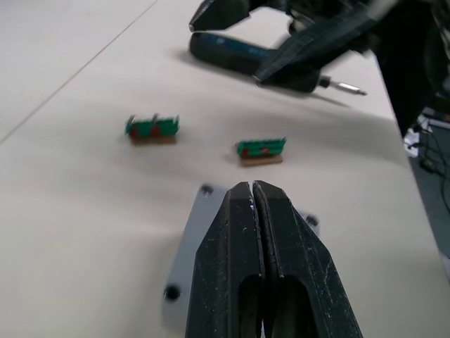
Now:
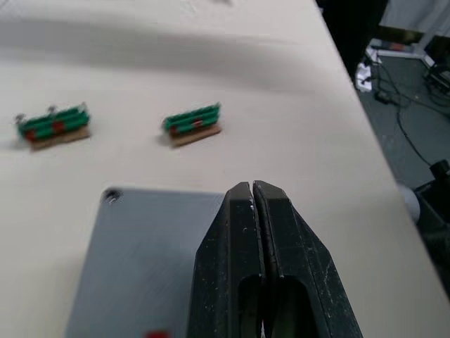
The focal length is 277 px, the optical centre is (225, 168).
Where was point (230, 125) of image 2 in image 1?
[291, 158]
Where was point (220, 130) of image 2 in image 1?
[282, 160]
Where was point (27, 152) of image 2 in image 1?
[128, 145]
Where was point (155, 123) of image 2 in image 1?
[228, 144]
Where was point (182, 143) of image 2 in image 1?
[249, 164]
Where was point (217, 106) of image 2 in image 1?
[284, 140]
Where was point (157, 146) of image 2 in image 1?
[228, 163]
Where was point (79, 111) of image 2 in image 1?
[173, 122]
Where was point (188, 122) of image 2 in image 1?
[258, 148]
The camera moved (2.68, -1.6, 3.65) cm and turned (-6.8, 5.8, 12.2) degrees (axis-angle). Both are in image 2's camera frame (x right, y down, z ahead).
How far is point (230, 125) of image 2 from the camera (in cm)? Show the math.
Match in image 1: (291, 158)
Lens distortion: small
With the camera's turn undone = (291, 158) rotated by (6.8, -5.8, -12.2) degrees = (256, 115)
Disparity in x = 256 - 230 = 26 px
Pixels from centre = 256 - 225 = 31 px
Depth = (focal length * move right - pixels from centre * move ahead) / disparity = (277 * 2.68 - 31 * 3.65) / 26 = (742.36 - 113.15) / 26 = 629.21 / 26 = 24.2 cm
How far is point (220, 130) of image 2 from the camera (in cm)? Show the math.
Match in image 1: (282, 160)
Lens distortion: small
With the camera's turn undone = (282, 160) rotated by (6.8, -5.8, -12.2) degrees = (248, 118)
Disparity in x = 248 - 220 = 28 px
Pixels from centre = 248 - 225 = 23 px
Depth = (focal length * move right - pixels from centre * move ahead) / disparity = (277 * 2.68 - 23 * 3.65) / 28 = (742.36 - 83.95) / 28 = 658.41 / 28 = 23.5 cm
